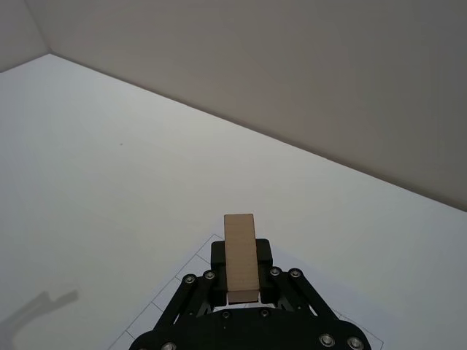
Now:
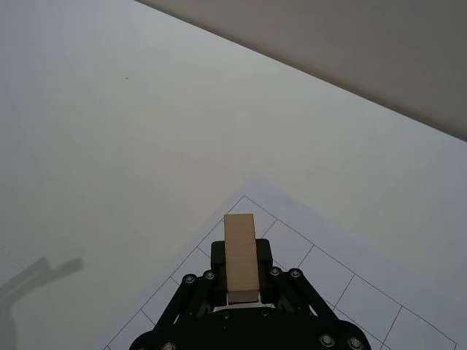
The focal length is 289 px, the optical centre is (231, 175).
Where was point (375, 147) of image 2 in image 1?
[319, 191]
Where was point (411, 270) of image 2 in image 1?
[347, 287]
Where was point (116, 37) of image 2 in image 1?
[113, 112]
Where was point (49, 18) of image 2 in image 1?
[59, 99]
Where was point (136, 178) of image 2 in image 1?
[125, 223]
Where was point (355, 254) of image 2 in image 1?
hidden
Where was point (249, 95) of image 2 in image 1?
[219, 155]
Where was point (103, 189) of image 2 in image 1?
[98, 233]
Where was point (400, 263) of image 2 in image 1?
[339, 281]
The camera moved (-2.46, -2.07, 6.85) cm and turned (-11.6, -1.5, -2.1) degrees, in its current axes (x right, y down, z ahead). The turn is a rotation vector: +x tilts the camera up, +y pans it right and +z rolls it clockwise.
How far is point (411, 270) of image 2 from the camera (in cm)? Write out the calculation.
Same point in image 1: (347, 287)
Lens distortion: small
With the camera's turn undone = (347, 287) rotated by (11.6, 1.5, 2.1) degrees = (346, 229)
Disparity in x = 346 - 411 = -65 px
Pixels from centre = 346 - 231 = 115 px
Depth = (focal length * move right - pixels from centre * move ahead) / disparity = (289 * (-2.46) - 115 * 6.85) / (-65) = (-710.94 - 787.75) / (-65) = -1498.69 / (-65) = 23.1 cm
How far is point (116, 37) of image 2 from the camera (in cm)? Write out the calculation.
Same point in image 1: (113, 112)
Lens distortion: small
With the camera's turn undone = (113, 112) rotated by (11.6, 1.5, 2.1) degrees = (118, 43)
Disparity in y = 43 - 37 = 6 px, too small to triangulate
Depth ~ 41.8 cm
